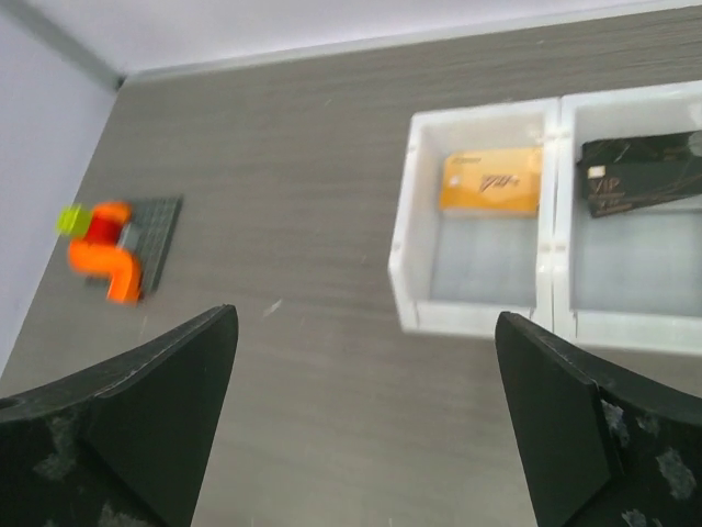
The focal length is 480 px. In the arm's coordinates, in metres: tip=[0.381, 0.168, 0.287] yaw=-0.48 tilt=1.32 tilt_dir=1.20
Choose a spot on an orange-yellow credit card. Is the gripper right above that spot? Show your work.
Orange-yellow credit card: pixel (491, 182)
Where the gripper would land: (507, 413)
Offset right in the image ≈ 0.015 m, after correcting for the viewing angle (in raw pixels, the point is left of the landing spot)
Offset up in the image ≈ 0.188 m
Image right, in the arm's axes = (cos(yaw), sin(yaw)) = (cos(-0.48), sin(-0.48)) = (0.887, -0.462)
Image up, in the arm's axes = (-sin(yaw), cos(yaw)) = (0.462, 0.887)
Move = offset right × image right + offset up × image up = 0.015 × (0.887, -0.462) + 0.188 × (0.462, 0.887) = (0.100, 0.160) m
Target = tip + move = (0.381, 0.168) + (0.100, 0.160) = (0.481, 0.328) m
Length of the move = √(0.100² + 0.160²) = 0.189 m
Lined up (within 0.02 m)? 0.189 ≥ 0.02, so no
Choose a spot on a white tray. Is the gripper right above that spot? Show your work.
White tray: pixel (474, 318)
Where the gripper would land: (507, 413)
Offset right in the image ≈ -0.011 m
Offset up in the image ≈ 0.067 m
Image right, in the arm's axes = (cos(yaw), sin(yaw)) = (cos(-0.48), sin(-0.48)) = (0.887, -0.462)
Image up, in the arm's axes = (-sin(yaw), cos(yaw)) = (0.462, 0.887)
Move = offset right × image right + offset up × image up = -0.011 × (0.887, -0.462) + 0.067 × (0.462, 0.887) = (0.021, 0.065) m
Target = tip + move = (0.381, 0.168) + (0.021, 0.065) = (0.402, 0.233) m
Length of the move = √(0.021² + 0.065²) = 0.068 m
Lined up (within 0.02 m)? 0.068 ≥ 0.02, so no
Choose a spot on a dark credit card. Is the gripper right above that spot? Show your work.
Dark credit card: pixel (652, 174)
Where the gripper would land: (507, 413)
Offset right in the image ≈ 0.135 m
Offset up in the image ≈ 0.166 m
Image right, in the arm's axes = (cos(yaw), sin(yaw)) = (cos(-0.48), sin(-0.48)) = (0.887, -0.462)
Image up, in the arm's axes = (-sin(yaw), cos(yaw)) = (0.462, 0.887)
Move = offset right × image right + offset up × image up = 0.135 × (0.887, -0.462) + 0.166 × (0.462, 0.887) = (0.196, 0.085) m
Target = tip + move = (0.381, 0.168) + (0.196, 0.085) = (0.577, 0.253) m
Length of the move = √(0.196² + 0.085²) = 0.214 m
Lined up (within 0.02 m)? 0.214 ≥ 0.02, so no
